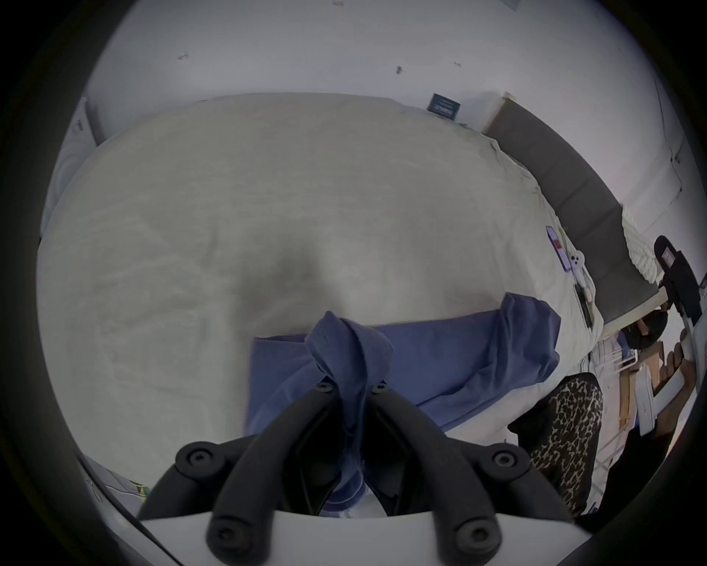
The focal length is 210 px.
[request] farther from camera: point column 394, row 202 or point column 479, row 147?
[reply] point column 479, row 147
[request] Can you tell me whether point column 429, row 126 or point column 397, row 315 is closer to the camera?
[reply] point column 397, row 315
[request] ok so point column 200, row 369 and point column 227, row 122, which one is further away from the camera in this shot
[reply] point column 227, row 122
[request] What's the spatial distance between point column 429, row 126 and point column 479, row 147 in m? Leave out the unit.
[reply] 0.236
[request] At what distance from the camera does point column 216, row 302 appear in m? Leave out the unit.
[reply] 0.203
